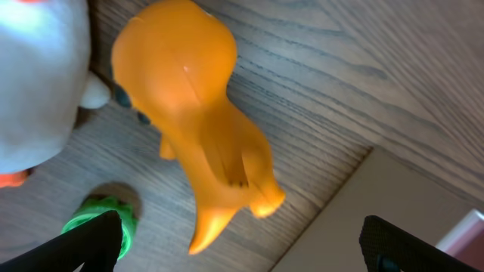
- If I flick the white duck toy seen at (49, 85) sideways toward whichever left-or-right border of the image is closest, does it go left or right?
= left
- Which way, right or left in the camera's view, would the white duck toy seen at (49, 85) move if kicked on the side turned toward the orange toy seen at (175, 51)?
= left
